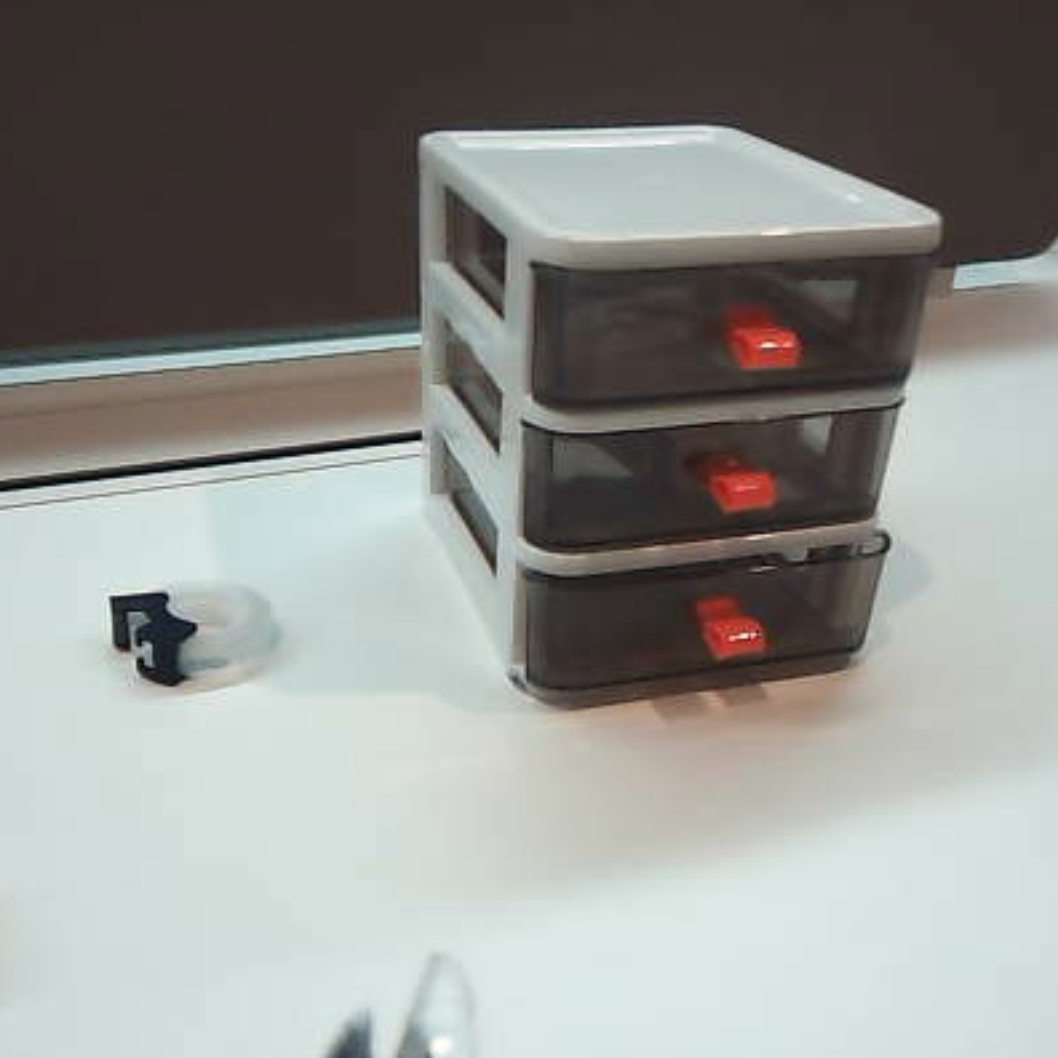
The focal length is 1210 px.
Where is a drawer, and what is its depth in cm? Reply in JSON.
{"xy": [800, 471], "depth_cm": 39.3}
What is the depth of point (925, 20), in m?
0.743
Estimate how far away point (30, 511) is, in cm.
52.5
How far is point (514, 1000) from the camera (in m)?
0.302
